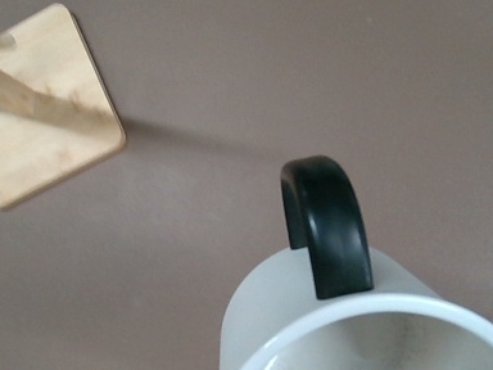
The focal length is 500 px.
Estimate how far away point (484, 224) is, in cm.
44.1
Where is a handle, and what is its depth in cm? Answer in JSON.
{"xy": [322, 215], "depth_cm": 13.0}
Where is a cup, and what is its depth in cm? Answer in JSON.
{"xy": [366, 369], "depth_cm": 20.5}
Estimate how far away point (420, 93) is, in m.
0.452
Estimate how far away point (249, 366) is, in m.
0.128
